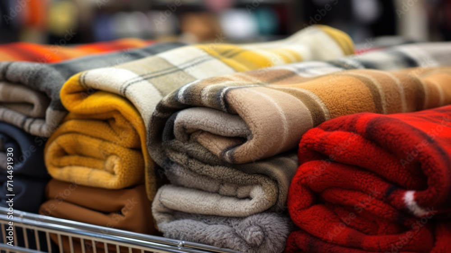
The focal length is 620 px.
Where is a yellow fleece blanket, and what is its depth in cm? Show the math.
Position in the image: (137, 96)
Edges: (45, 156), (331, 28)
Size in the image = sqrt((331 - 45)**2 + (156 - 28)**2) = 313 px
Real size ~ 42.0 cm
Depth = focal length * real size / size in the image = 620 * 42.0 / 313 = 83.2 cm
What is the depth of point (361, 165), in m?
0.641
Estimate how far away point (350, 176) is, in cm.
64.8
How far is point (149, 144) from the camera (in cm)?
76.4
